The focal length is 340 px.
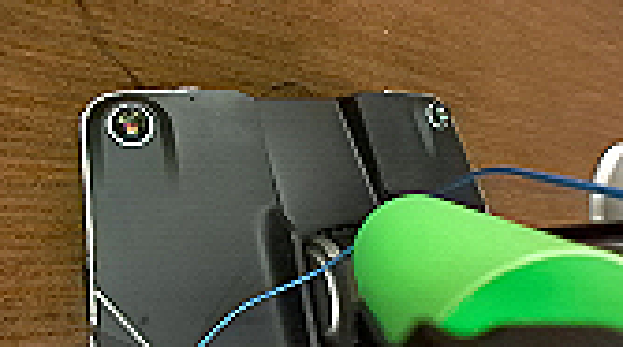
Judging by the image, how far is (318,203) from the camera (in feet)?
1.739

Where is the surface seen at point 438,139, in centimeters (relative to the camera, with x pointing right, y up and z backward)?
(24.4, 6.5, -65.1)

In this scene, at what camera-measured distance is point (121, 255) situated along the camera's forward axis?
37.8 centimetres

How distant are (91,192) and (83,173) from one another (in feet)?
0.078

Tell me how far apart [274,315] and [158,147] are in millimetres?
252

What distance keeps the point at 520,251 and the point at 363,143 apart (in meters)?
0.461

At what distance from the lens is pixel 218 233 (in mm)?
420

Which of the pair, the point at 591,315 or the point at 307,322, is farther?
the point at 307,322

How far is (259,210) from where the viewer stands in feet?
1.463

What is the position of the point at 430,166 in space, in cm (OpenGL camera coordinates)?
(21.9, 1.4, -62.1)

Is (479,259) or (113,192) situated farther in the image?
(113,192)

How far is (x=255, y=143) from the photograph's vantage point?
0.479 metres

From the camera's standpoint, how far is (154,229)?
1.309 ft

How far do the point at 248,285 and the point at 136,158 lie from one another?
0.675 feet

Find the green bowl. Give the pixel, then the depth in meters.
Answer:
(468, 266), 0.137 meters

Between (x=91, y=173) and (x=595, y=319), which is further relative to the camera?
(x=91, y=173)

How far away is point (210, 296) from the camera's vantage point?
39.5 cm

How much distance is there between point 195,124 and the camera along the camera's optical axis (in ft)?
1.492
